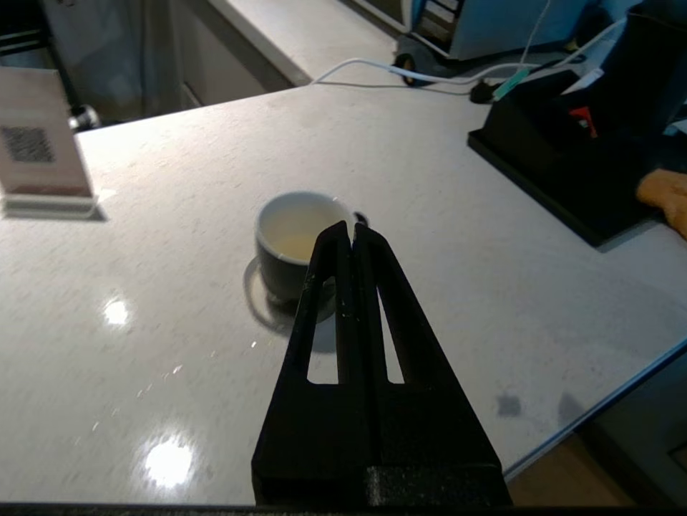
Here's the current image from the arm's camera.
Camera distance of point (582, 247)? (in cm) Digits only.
59.4
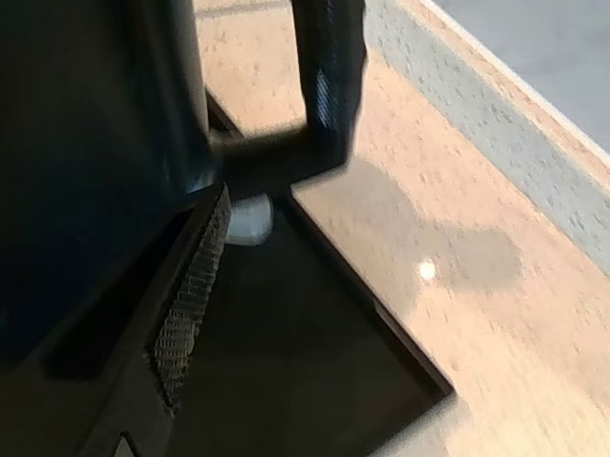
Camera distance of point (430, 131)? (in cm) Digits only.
32.6
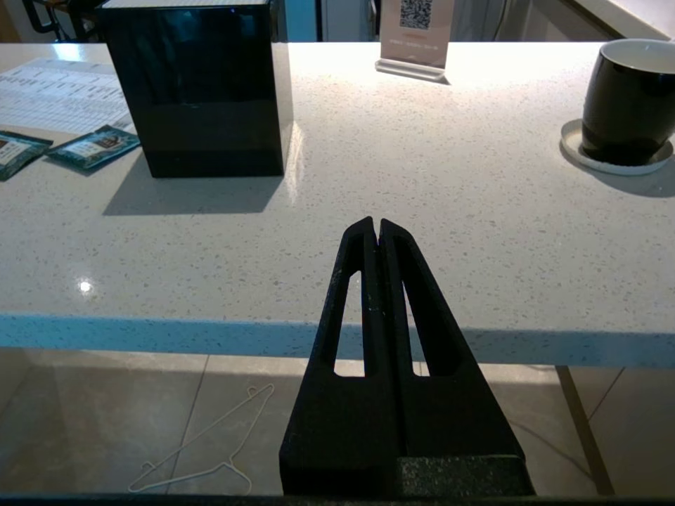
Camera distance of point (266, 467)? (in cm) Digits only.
114.4
